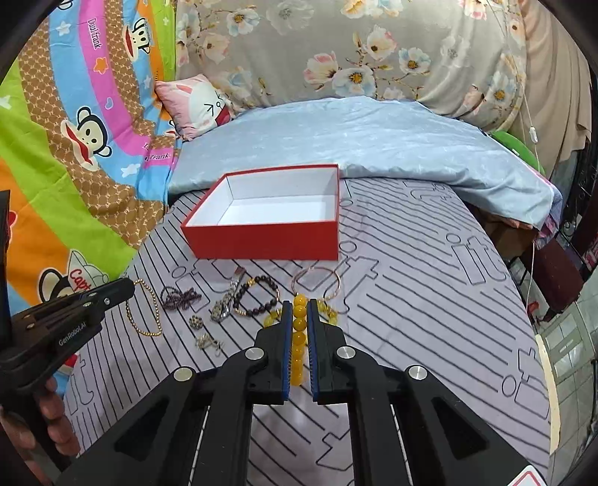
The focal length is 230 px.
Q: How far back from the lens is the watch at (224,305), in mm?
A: 278
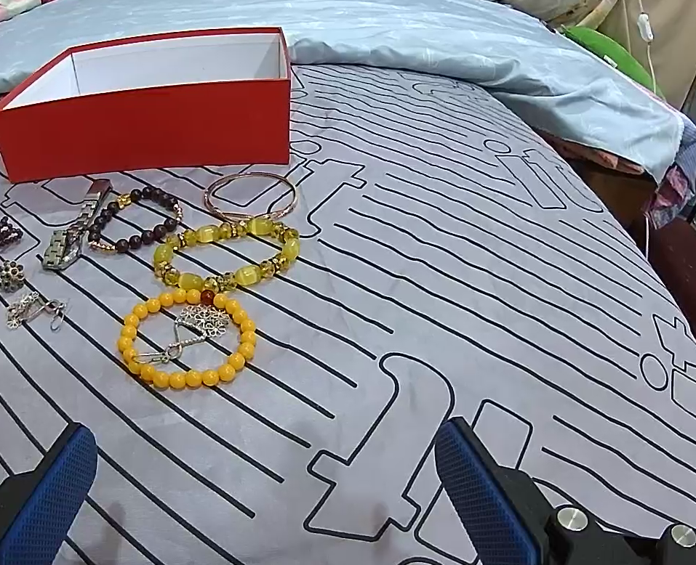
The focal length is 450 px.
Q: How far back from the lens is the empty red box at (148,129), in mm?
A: 279
